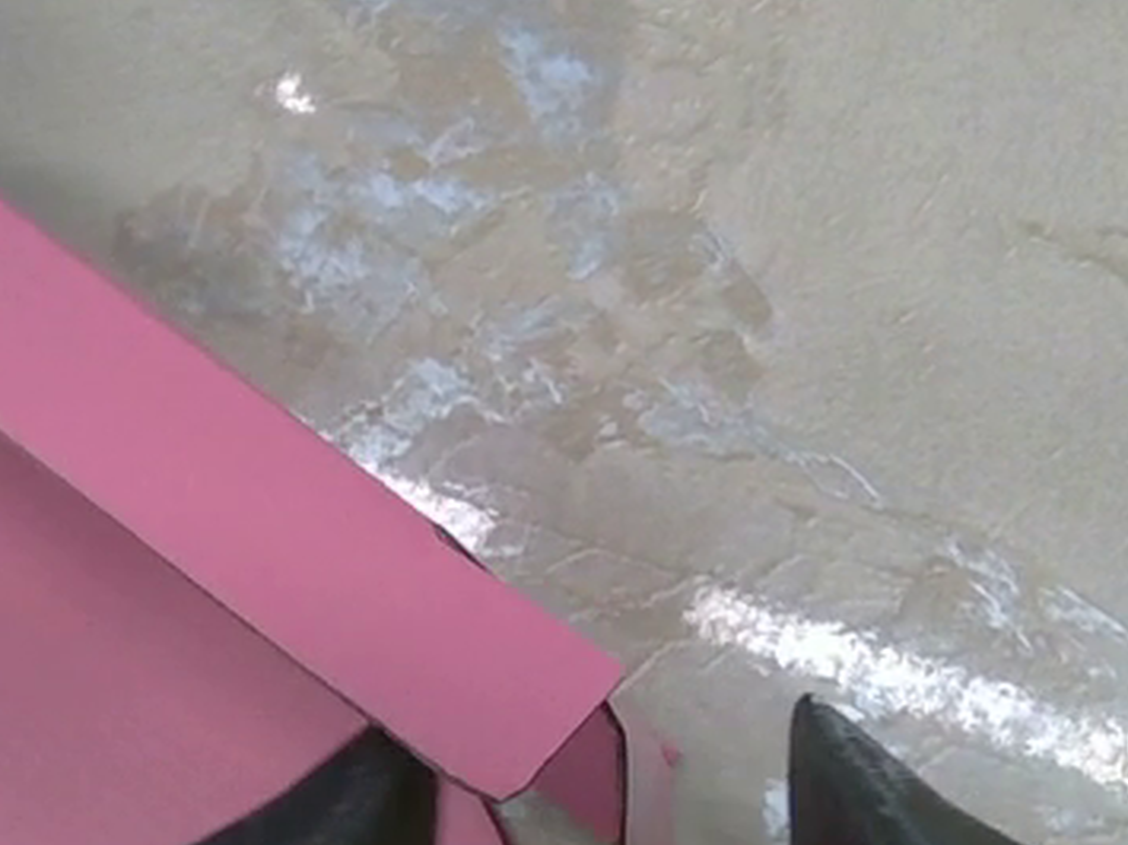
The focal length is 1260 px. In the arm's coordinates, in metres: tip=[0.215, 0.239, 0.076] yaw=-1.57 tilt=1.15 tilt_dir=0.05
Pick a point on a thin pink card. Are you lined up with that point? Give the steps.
Thin pink card: at (39, 601)
Going straight down, the gripper lands at: (607, 731)
Offset right in the image ≈ -0.111 m
Offset up in the image ≈ 0.034 m
Image right, in the arm's axes = (cos(yaw), sin(yaw)) = (cos(-1.57), sin(-1.57)) = (0.001, -1.000)
Image up, in the arm's axes = (-sin(yaw), cos(yaw)) = (1.000, 0.001)
Move = offset right × image right + offset up × image up = -0.111 × (0.001, -1.000) + 0.034 × (1.000, 0.001) = (0.034, 0.111) m
Target = tip + move = (0.215, 0.239) + (0.034, 0.111) = (0.249, 0.350) m
Length of the move = √(0.034² + 0.111²) = 0.116 m
Lined up (within 0.02 m)? 0.116 ≥ 0.02, so no
